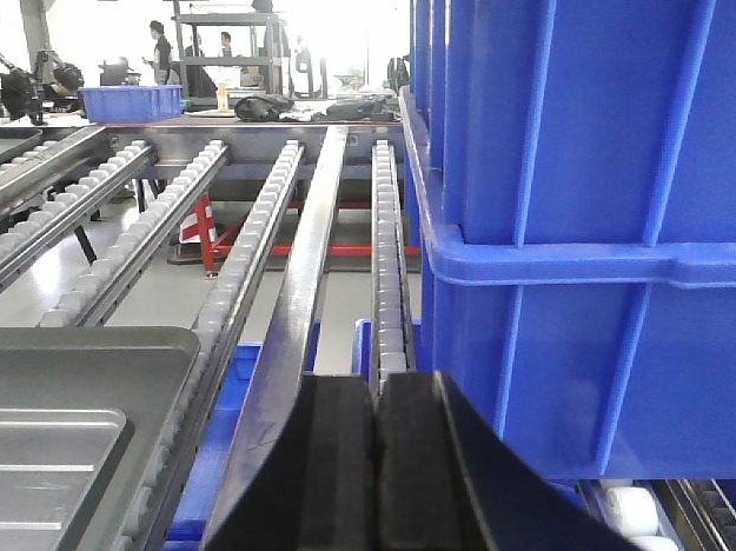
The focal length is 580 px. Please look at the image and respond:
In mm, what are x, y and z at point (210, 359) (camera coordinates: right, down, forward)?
(-127, 68, 472)

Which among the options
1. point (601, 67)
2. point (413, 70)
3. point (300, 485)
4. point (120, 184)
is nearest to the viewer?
point (300, 485)

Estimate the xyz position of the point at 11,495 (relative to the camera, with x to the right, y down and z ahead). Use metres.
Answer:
(-0.202, 0.124, 0.336)

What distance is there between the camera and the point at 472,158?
27.6 cm

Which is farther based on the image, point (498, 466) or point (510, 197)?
point (510, 197)

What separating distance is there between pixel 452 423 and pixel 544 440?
0.28 metres

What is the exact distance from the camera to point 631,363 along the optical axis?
31.8 centimetres

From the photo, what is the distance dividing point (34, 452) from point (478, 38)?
1.147 feet

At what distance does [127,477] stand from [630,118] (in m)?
0.33

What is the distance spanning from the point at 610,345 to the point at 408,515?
273mm

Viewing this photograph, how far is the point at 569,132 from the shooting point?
0.27 meters

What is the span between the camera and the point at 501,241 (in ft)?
0.96

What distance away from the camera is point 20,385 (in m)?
0.42

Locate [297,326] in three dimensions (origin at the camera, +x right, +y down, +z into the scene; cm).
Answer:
(-6.1, 4.4, 49.9)

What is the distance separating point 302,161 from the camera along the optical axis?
1.04 metres

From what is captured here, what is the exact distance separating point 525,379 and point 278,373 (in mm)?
191

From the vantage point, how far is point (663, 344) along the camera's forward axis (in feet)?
1.04

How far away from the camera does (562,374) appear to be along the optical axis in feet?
1.07

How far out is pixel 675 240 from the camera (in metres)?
0.29

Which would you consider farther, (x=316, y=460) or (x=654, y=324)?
(x=654, y=324)

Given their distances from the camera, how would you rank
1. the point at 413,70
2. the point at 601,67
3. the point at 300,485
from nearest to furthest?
1. the point at 300,485
2. the point at 601,67
3. the point at 413,70

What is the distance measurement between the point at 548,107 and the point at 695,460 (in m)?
0.24

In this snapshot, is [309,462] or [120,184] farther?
[120,184]
